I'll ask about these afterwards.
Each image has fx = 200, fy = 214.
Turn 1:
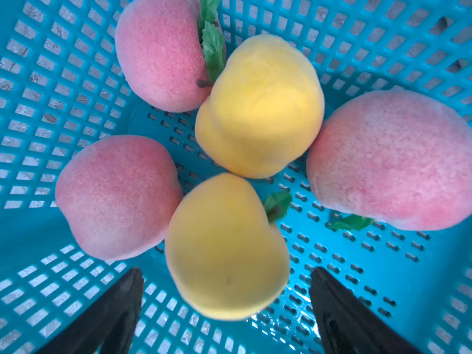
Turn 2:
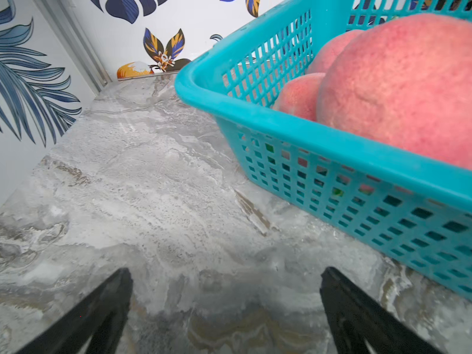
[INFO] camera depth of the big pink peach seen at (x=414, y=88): 8 cm
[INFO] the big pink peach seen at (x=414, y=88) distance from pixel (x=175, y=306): 17 cm
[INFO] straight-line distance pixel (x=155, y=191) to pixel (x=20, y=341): 14 cm
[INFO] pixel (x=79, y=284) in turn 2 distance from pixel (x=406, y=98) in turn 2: 24 cm
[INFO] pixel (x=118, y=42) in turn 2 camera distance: 38 cm
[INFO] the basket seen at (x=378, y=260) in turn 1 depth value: 16 cm
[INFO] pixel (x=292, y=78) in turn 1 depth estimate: 9 cm
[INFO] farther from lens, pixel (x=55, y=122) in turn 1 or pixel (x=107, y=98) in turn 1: Pixel (x=107, y=98) in turn 1
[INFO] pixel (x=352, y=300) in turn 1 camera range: 8 cm
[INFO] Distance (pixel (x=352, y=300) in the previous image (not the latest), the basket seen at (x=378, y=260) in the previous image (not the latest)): 11 cm
